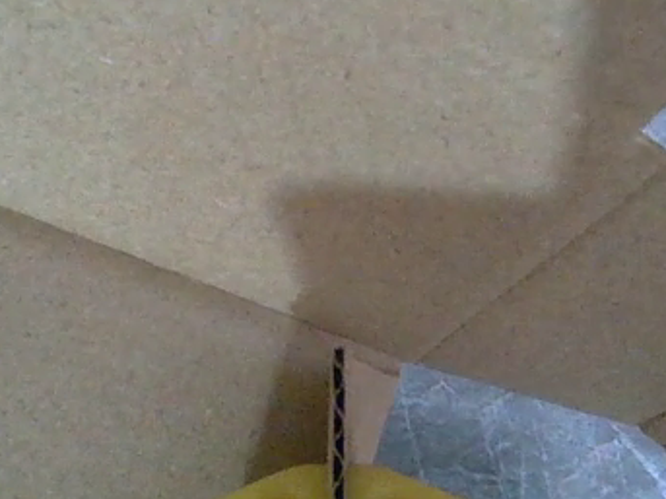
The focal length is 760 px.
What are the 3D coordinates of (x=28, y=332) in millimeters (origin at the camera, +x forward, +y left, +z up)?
(93, 37, -10)

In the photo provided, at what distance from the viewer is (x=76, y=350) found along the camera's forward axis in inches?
3.72

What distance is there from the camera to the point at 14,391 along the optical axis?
9.0 centimetres

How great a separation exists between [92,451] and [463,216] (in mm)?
52

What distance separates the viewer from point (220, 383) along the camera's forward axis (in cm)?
10.1

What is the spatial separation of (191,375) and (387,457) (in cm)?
3.4

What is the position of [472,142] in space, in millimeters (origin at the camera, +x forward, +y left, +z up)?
(79, -15, 11)

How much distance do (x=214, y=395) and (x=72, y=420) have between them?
18 mm

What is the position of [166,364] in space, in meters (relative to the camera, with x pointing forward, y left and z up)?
(0.098, 0.021, -0.015)

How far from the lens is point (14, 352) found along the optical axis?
0.301 ft

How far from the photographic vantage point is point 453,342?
11.5 cm

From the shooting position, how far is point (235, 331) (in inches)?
4.07

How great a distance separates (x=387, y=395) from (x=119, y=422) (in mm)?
41

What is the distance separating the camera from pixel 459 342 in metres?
0.115

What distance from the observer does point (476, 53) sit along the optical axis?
70mm

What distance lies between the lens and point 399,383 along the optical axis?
0.120 metres
